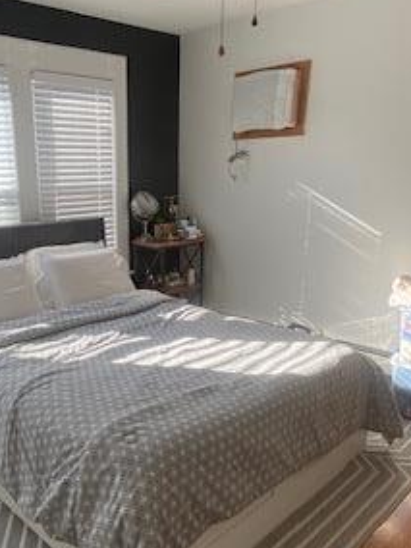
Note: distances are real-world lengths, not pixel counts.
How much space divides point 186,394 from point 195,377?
18 centimetres

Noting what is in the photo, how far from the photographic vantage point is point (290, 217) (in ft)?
12.8

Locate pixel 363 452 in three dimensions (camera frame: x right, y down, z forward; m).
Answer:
(0.78, 0.91, 2.63)

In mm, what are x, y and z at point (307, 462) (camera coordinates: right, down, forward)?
(390, 748, 2019)

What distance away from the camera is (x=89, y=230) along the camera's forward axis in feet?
12.2

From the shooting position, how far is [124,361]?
7.18ft

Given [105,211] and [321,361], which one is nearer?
[321,361]

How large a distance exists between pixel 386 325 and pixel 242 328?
52.5 inches

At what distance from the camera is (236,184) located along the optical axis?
4.18 meters

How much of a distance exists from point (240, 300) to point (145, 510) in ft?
9.67

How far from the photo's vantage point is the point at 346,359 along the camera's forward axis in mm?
2337

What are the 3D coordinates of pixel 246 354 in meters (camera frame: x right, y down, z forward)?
(0.17, 0.37, 2.34)

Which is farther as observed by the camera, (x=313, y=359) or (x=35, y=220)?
(x=35, y=220)

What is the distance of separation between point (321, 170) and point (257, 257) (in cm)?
81

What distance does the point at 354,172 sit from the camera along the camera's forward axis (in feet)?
11.7

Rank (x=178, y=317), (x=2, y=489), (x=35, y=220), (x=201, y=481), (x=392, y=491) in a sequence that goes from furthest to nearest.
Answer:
(x=35, y=220) > (x=178, y=317) > (x=392, y=491) > (x=2, y=489) > (x=201, y=481)

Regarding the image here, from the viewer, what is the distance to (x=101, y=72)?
3770mm

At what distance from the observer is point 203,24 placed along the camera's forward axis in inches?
159

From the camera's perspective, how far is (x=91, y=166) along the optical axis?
12.5 feet

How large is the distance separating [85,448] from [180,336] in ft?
3.43

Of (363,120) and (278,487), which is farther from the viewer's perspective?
(363,120)

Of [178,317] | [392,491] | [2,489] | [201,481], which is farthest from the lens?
[178,317]

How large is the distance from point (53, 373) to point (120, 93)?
2.60 meters
